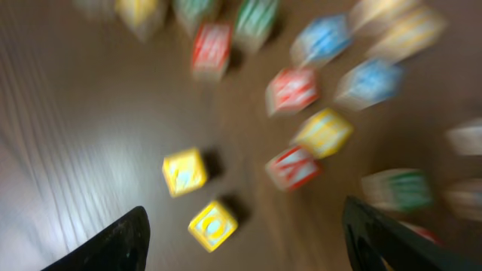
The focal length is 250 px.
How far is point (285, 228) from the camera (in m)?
0.231
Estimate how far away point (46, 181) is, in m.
0.230
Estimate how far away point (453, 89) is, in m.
0.252
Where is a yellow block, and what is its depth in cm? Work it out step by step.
Pixel: (213, 225)
Edge pixels: (198, 240), (227, 211)
Size in the image = sqrt((227 - 198)^2 + (240 - 211)^2) = 41 px
Actual size: about 3.3 cm
Distance from the camera = focal length * actual size / size in the image = 250 * 3.3 / 41 = 20.1 cm
